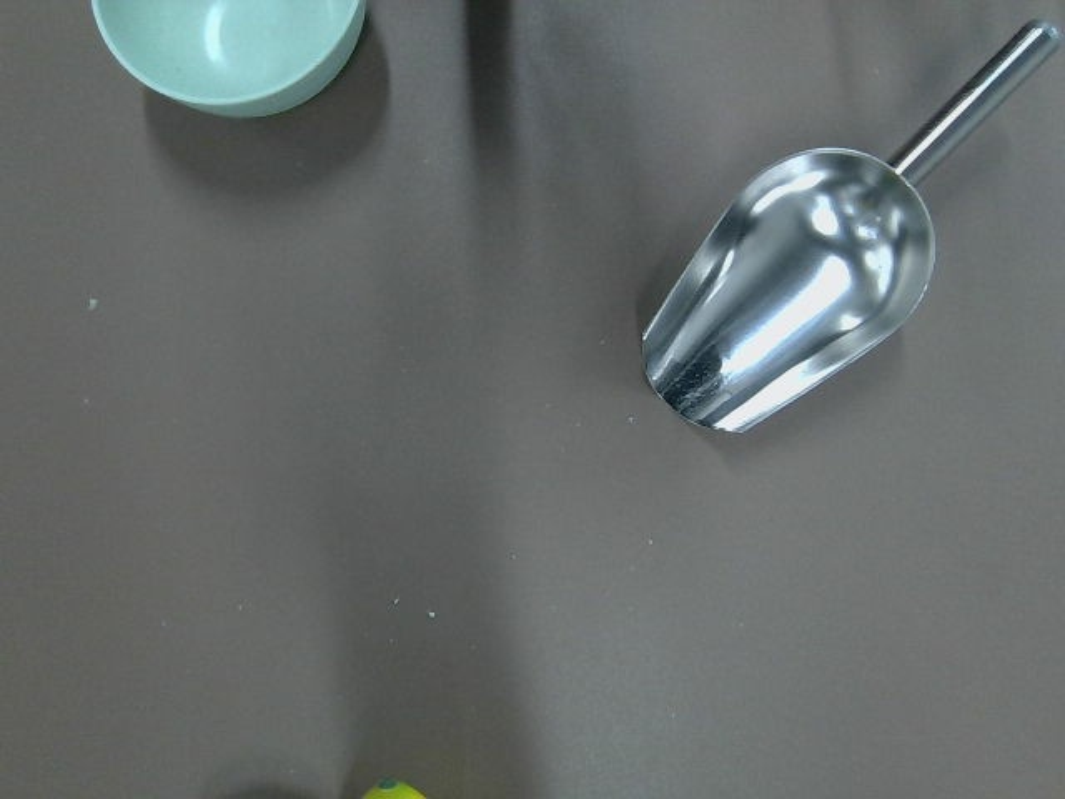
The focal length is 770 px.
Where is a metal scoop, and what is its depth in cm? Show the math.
Location: (791, 282)
Endpoints: (800, 154), (928, 282)
Apparent size = √((928 − 800)² + (282 − 154)²) = 181 px
Real size ≈ 8.5 cm
Distance = focal length × real size / apparent size = 770 × 8.5 / 181 = 36.2 cm
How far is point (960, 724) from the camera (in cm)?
37.8
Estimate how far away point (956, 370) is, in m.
0.390
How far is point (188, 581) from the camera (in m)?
0.402
